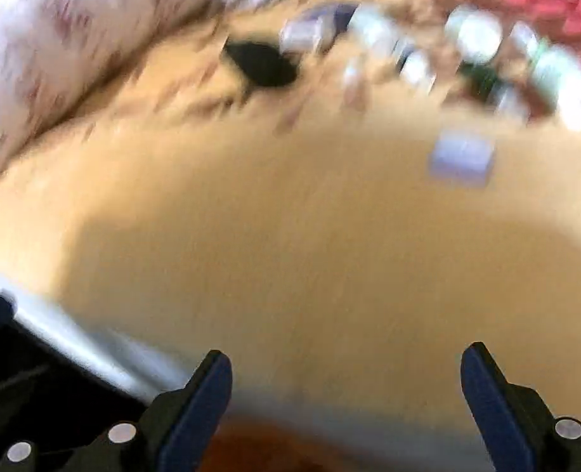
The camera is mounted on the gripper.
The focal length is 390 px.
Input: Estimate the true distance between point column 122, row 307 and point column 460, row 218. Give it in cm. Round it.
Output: Roughly 18 cm.
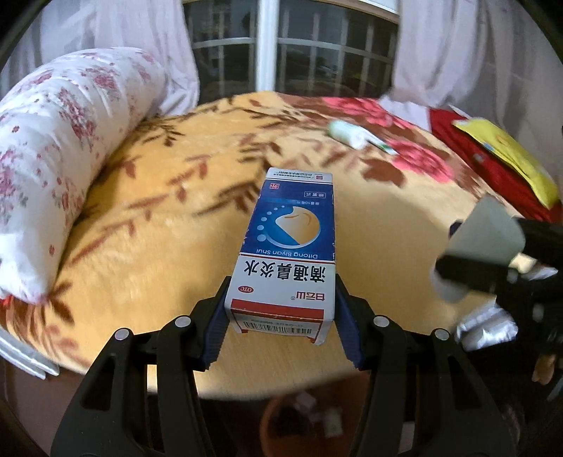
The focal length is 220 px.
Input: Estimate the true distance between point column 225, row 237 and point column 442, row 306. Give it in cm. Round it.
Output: Roughly 23 cm.
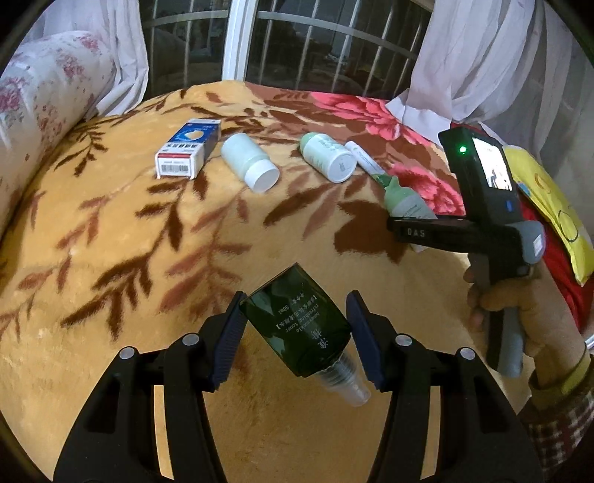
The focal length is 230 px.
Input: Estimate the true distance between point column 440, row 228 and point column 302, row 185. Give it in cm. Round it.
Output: Roughly 16 cm.
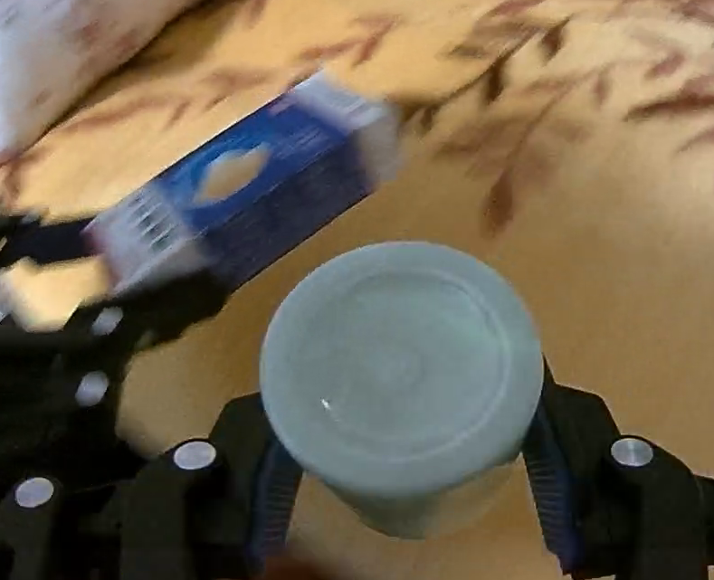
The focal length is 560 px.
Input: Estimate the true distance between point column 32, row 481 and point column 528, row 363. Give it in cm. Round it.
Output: Roughly 9 cm.
